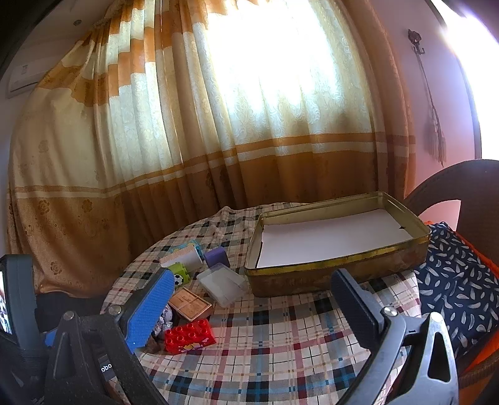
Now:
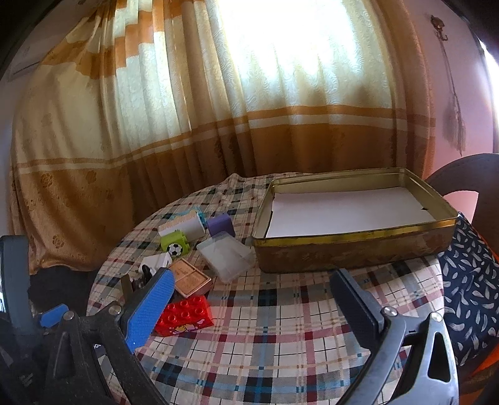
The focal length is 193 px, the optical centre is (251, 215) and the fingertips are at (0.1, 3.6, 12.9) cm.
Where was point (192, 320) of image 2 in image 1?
[198, 339]
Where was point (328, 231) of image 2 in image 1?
[311, 258]
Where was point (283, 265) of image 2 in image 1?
[273, 290]
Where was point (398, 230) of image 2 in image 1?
[373, 253]
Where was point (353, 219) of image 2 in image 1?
[335, 244]
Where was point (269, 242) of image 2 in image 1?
[260, 271]
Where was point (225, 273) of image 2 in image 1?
[223, 299]
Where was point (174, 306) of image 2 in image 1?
[181, 328]
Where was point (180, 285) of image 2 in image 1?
[185, 311]
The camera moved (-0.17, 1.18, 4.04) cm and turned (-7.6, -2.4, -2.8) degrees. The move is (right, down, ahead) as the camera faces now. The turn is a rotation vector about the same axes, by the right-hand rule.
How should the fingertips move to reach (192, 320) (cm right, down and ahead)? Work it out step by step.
Match in image 1: (198, 339)
Lens distortion: too large to triangulate
Depth by eye ≈ 16.6 cm
Right of the camera ≈ -6.0 cm
Down from the camera ≈ 10.6 cm
Offset = (right, down, depth) - fingertips = (-6.0, 10.6, 16.6) - (0.1, 3.6, 12.9) = (-6.1, 7.0, 3.7) cm
If I closed now, would that point be between the fingertips? no
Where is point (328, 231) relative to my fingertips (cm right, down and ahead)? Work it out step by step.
Match in image 1: (311, 258)
Lens distortion: too large to triangulate
Depth by eye ≈ 26.6 cm
Right of the camera ≈ 11.2 cm
Down from the camera ≈ 2.3 cm
Offset = (right, down, depth) - fingertips = (11.2, 2.3, 26.6) - (0.1, 3.6, 12.9) = (11.1, -1.3, 13.7) cm
If I closed now, would that point be between the fingertips? no
